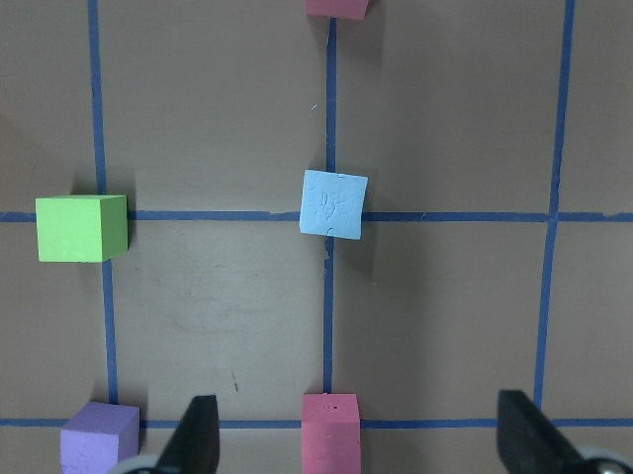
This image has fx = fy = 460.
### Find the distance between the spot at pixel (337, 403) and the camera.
About 49.7 centimetres from the camera.

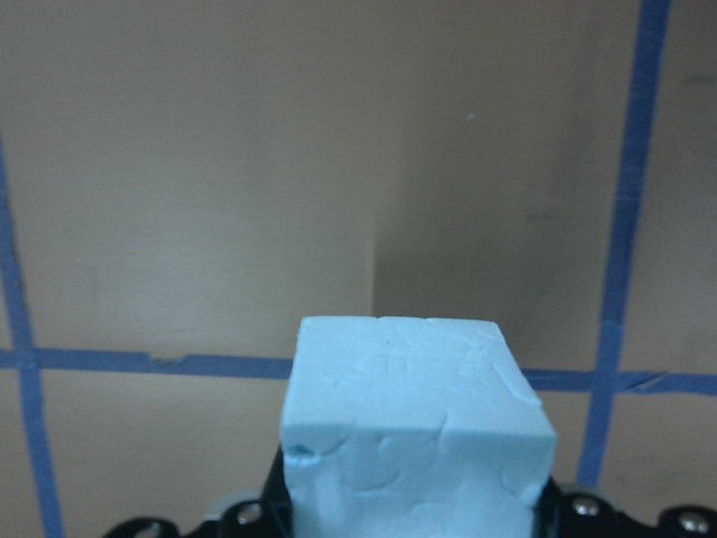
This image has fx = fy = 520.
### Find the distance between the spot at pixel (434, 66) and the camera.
About 18.5 centimetres from the camera.

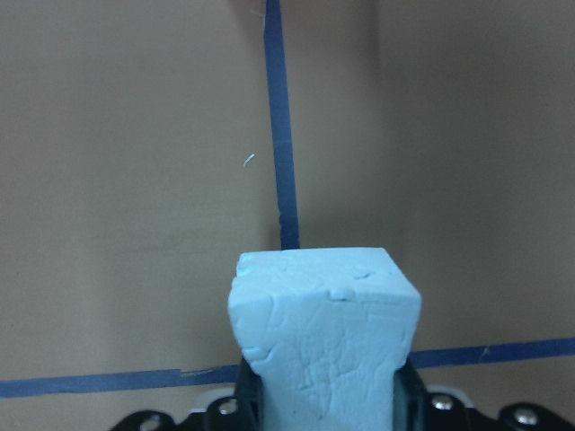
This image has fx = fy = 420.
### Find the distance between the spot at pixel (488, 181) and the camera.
About 23.2 centimetres from the camera.

